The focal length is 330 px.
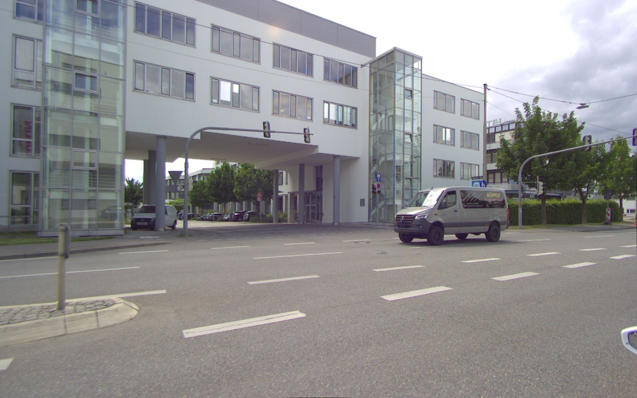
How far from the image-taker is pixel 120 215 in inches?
661

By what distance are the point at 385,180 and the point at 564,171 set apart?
47.5 ft

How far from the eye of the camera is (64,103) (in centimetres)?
1790

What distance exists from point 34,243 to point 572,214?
140 ft

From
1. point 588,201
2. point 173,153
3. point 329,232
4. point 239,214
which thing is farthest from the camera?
point 239,214

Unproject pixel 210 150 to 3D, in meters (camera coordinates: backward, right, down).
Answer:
(-33.38, -11.30, -5.05)

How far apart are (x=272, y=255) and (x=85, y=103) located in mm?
15031

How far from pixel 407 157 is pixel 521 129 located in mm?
9909

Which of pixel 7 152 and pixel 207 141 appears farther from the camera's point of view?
pixel 207 141

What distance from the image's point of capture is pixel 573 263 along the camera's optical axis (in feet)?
26.4

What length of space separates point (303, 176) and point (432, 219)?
2669 cm

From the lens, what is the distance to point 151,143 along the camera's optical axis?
26.7 meters

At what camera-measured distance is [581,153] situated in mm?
26248

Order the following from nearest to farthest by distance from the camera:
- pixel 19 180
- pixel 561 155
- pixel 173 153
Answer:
1. pixel 19 180
2. pixel 561 155
3. pixel 173 153

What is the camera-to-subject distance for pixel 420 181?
3514cm

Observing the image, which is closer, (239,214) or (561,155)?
(561,155)

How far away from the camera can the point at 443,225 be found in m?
13.8

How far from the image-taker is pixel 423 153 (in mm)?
35388

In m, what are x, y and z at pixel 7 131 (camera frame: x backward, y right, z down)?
(-17.77, -17.08, -3.63)

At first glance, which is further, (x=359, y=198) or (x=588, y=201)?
(x=588, y=201)

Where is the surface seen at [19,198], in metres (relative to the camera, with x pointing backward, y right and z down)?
(-20.05, -18.51, -0.14)

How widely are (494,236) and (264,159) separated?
27.4m

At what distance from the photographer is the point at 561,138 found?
85.9ft
